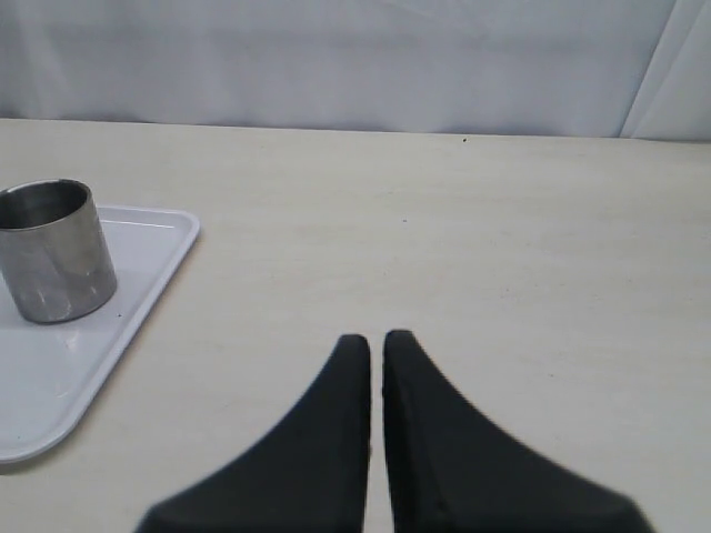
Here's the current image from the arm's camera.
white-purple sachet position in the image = Not in this picture.
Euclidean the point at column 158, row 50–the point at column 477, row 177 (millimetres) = 393
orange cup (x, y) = No orange cup in view.
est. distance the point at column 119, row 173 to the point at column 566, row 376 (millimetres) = 474
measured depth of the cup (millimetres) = 369
